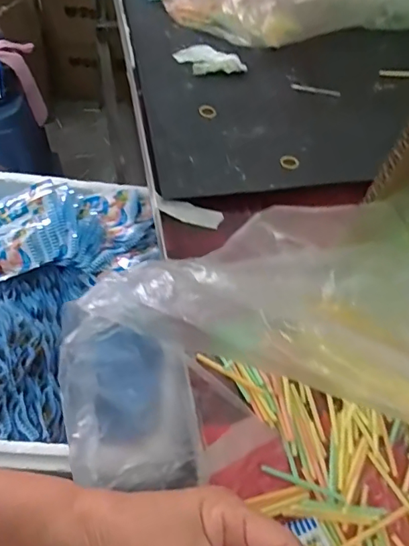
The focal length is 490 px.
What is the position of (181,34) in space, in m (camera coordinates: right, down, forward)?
(-0.037, -0.353, 0.739)

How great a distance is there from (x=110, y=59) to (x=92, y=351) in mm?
1450

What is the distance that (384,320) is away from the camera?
0.32m

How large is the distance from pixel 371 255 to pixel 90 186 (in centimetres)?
49.5

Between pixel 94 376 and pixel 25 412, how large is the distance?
21.4 cm

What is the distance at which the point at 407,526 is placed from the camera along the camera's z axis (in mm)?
350

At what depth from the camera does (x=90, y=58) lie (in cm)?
154.2

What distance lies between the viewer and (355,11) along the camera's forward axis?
0.77m

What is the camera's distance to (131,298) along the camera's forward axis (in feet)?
0.95

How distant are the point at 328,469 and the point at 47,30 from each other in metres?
1.42

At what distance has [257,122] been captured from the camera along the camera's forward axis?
621mm

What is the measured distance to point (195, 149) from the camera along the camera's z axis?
576mm

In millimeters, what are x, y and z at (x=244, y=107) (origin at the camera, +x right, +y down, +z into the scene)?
(50, -213, 648)

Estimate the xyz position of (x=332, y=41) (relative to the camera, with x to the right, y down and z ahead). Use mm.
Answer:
(184, -334, 743)

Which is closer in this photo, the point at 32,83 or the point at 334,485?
the point at 334,485

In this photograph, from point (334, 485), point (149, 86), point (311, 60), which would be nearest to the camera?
point (334, 485)

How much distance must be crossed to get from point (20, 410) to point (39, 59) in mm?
1251

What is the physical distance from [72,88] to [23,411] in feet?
4.35

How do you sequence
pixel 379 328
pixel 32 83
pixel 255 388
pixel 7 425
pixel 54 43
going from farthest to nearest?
pixel 54 43 > pixel 32 83 > pixel 7 425 > pixel 255 388 > pixel 379 328

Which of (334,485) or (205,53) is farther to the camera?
(205,53)

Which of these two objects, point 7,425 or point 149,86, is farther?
point 149,86

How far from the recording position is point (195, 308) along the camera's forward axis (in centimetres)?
27.4

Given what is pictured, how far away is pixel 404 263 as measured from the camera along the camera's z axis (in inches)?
12.36
